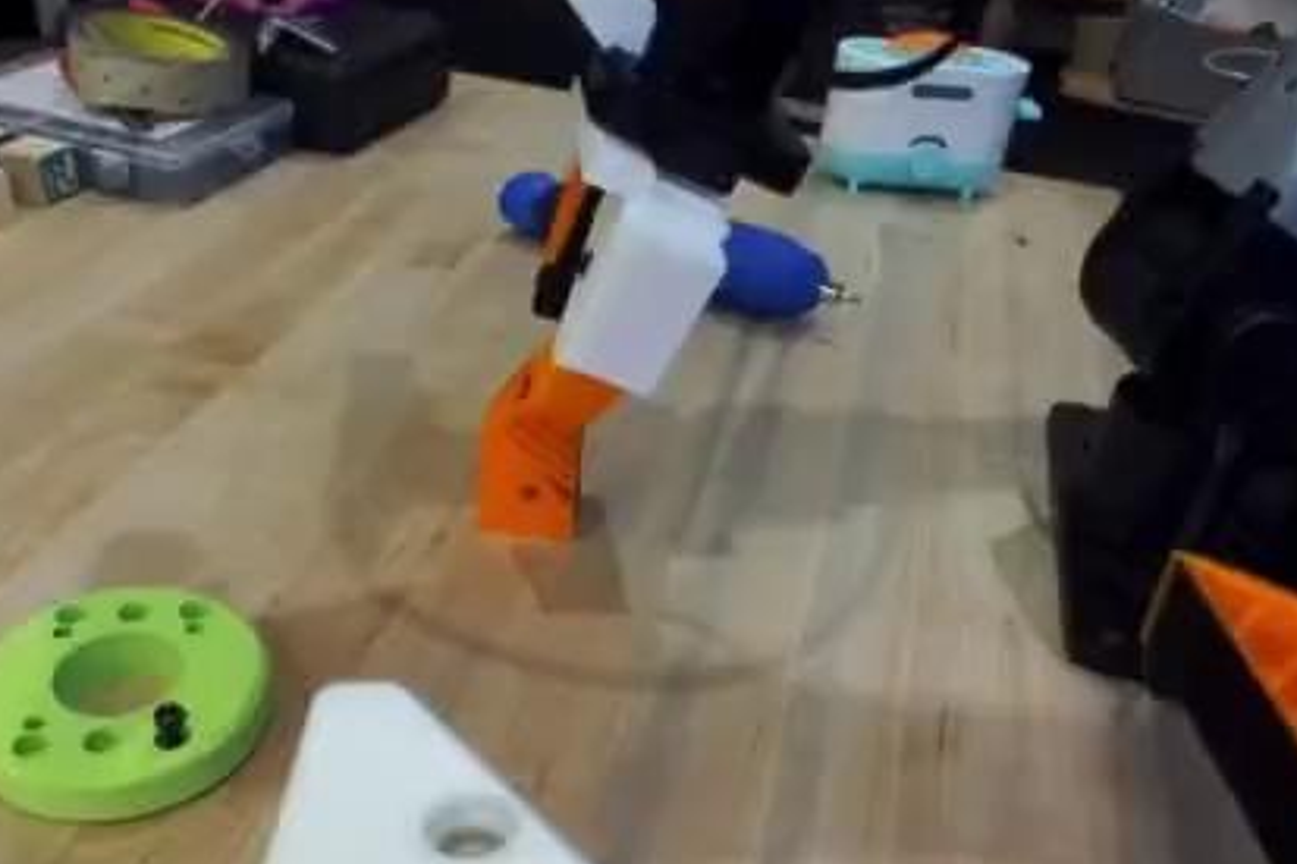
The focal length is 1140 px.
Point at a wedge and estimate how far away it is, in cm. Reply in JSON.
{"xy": [532, 441], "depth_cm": 43.6}
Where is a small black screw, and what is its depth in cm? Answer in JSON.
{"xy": [168, 727], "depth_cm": 33.5}
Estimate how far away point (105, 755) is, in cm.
33.1
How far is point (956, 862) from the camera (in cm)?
35.3
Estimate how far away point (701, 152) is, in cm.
33.6
